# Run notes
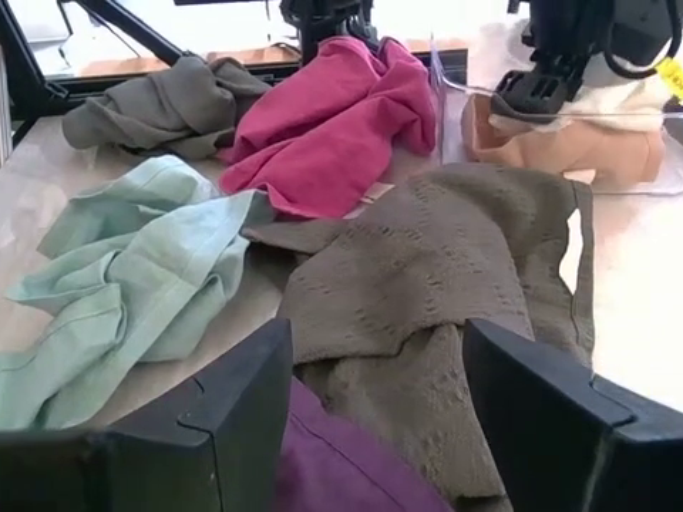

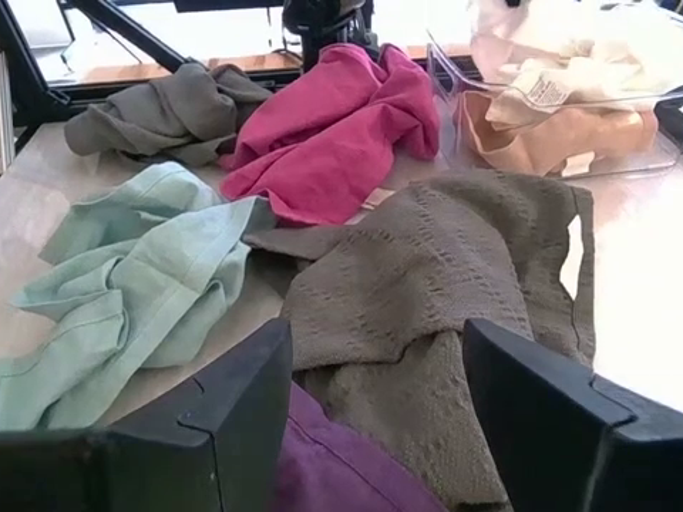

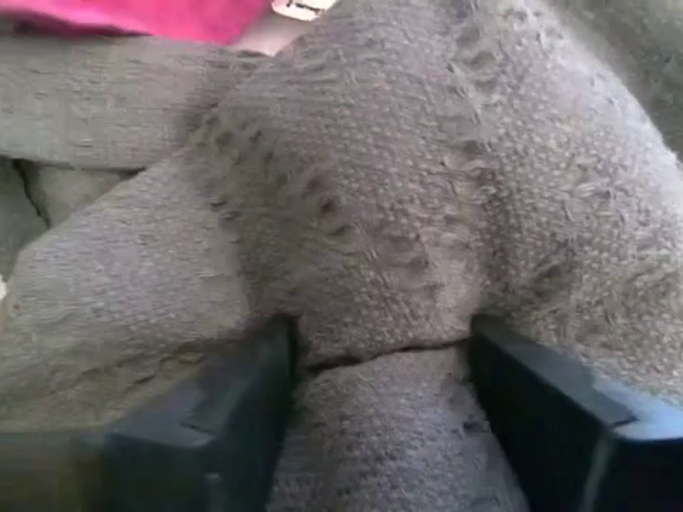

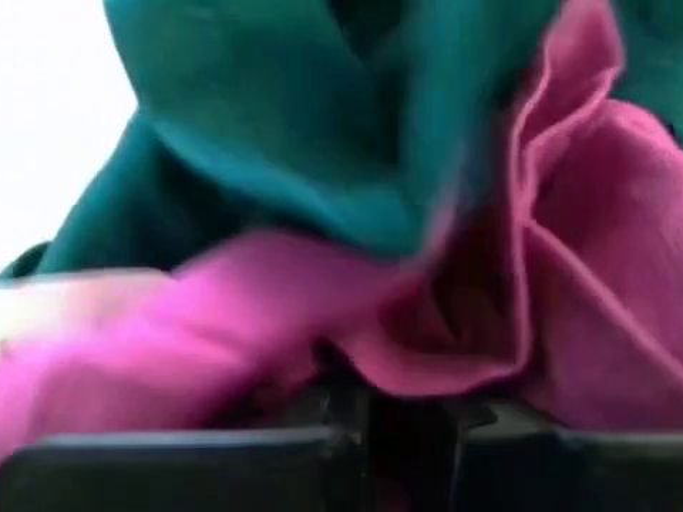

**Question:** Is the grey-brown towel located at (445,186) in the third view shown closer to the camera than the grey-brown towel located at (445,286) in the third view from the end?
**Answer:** Yes.

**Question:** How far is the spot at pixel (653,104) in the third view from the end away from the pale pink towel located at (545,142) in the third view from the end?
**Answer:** Around 114 millimetres.

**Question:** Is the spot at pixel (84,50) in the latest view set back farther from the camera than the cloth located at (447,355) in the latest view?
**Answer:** Yes.

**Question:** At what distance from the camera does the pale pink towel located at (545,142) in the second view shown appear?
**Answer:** Around 444 millimetres.

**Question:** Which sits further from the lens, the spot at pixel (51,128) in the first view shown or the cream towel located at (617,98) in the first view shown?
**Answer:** The spot at pixel (51,128) in the first view shown.

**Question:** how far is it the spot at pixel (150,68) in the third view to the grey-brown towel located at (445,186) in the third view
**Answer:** Around 79 millimetres.

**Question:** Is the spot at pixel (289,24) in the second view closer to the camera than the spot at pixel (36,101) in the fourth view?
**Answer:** No.

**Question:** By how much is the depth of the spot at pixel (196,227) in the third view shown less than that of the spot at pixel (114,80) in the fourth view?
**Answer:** 67 millimetres.

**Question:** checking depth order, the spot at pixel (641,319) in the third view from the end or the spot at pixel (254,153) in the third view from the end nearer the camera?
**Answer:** The spot at pixel (641,319) in the third view from the end.

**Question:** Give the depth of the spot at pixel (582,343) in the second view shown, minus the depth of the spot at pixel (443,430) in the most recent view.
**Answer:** 242 millimetres.

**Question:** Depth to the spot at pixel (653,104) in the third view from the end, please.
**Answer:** Around 446 millimetres.

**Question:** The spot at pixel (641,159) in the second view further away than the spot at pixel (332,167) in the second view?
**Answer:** Yes.

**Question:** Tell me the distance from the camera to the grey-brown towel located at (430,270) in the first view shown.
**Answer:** Around 281 millimetres.

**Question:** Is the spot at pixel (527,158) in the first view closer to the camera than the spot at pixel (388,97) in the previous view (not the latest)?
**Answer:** No.

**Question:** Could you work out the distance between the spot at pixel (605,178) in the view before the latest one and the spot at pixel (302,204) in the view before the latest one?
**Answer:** Around 62 millimetres.

